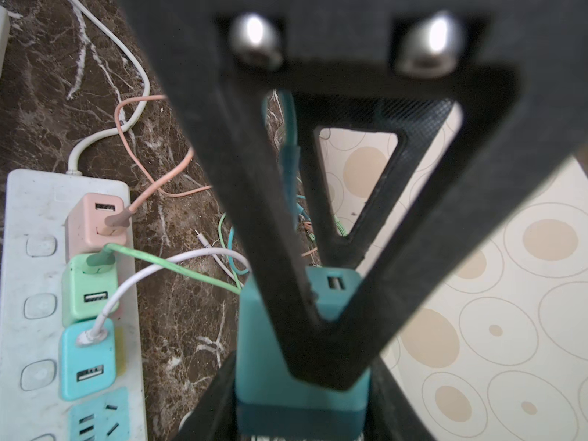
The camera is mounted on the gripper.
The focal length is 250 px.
[request] Give the 3D distance separating point (513, 423) and point (572, 376). Answer in a sentence.
[reply] As the crow flies, point (513, 423) to point (572, 376) is 117mm.
[request] So which is further, point (513, 423) or point (86, 362)? Answer in a sentence.
[reply] Of point (513, 423) and point (86, 362), the more remote from the camera is point (513, 423).
[request] Estimate how far from the lens point (70, 137) is. Answer in a sentence.
[reply] Point (70, 137) has a depth from the camera of 255mm.
[request] farther from camera: point (572, 376) than point (129, 285)?
[reply] Yes
